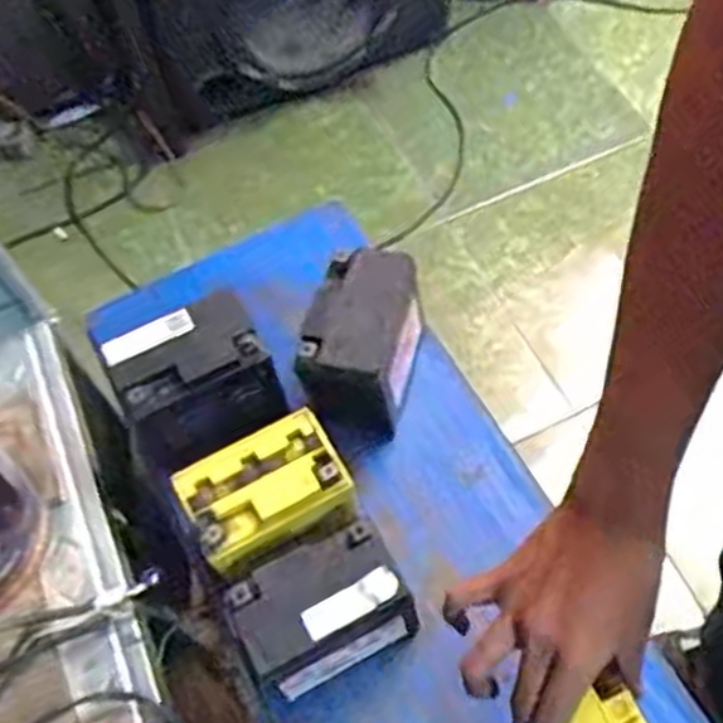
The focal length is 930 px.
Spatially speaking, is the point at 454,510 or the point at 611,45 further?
the point at 611,45

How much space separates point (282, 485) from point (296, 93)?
1048 millimetres

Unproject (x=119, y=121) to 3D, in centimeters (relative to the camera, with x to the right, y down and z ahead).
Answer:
(-40.7, -40.9, 164.3)

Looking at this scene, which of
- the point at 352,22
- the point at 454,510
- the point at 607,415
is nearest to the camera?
the point at 607,415

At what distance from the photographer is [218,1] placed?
4.503 ft

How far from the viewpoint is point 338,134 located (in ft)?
5.096

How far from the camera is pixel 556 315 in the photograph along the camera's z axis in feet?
4.427

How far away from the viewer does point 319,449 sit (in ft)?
2.218

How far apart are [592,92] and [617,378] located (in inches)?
46.68

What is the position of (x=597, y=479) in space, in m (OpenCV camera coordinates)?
(0.126, 0.062, 0.485)

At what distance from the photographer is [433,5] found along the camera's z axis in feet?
5.150

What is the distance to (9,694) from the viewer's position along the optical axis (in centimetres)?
66.2

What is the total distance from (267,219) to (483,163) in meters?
0.359

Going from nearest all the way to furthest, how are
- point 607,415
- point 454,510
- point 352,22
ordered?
point 607,415 < point 454,510 < point 352,22

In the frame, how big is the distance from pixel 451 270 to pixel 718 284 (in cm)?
98.4

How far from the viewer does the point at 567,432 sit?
1255 mm

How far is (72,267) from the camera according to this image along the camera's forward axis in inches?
58.74

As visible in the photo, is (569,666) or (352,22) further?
(352,22)

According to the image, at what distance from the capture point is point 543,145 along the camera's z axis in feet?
4.926

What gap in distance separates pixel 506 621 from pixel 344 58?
4.061 feet

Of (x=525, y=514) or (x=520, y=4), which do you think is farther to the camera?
(x=520, y=4)

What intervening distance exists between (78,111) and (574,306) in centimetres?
89.6

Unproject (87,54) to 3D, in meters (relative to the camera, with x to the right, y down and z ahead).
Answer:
(-0.435, -0.495, 1.561)
